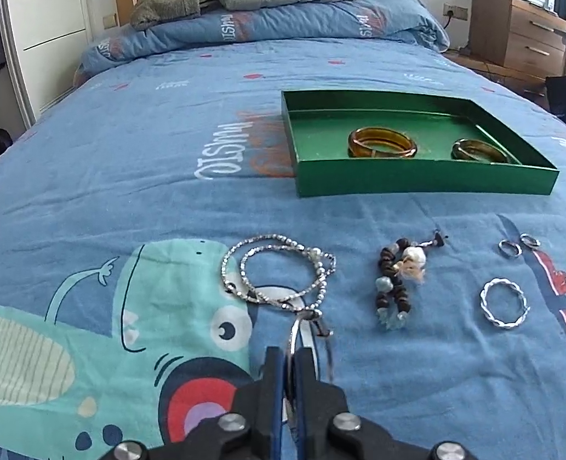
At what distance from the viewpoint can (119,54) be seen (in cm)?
113.0

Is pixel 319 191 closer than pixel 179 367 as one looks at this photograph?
No

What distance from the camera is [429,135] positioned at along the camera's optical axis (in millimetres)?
399

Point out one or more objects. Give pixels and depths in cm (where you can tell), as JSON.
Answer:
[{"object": "large thin silver bangle", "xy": [295, 336]}, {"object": "wooden dresser", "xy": [522, 29], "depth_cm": 122.6}, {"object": "silver bead bracelet", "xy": [275, 271]}, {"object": "brown bead bracelet", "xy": [396, 282]}, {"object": "green tray", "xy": [426, 183], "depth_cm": 29.0}]

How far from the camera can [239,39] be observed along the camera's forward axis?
3.842 ft

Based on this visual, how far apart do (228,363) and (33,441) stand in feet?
0.49

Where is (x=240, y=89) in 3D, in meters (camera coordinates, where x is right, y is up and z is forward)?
(-0.079, 0.264, 0.587)

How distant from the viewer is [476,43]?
1577 mm

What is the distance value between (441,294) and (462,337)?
0.04 meters

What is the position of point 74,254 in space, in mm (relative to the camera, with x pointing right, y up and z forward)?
(-190, -17, 264)

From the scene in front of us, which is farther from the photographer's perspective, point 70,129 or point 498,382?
point 70,129

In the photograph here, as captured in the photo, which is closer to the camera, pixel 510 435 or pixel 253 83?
pixel 510 435

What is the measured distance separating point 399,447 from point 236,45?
4.252 feet

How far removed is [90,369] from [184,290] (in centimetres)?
8.8

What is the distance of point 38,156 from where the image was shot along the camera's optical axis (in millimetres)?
485

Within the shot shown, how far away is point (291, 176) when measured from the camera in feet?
1.06

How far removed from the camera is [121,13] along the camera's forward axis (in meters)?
1.42

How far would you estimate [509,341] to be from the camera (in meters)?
0.18
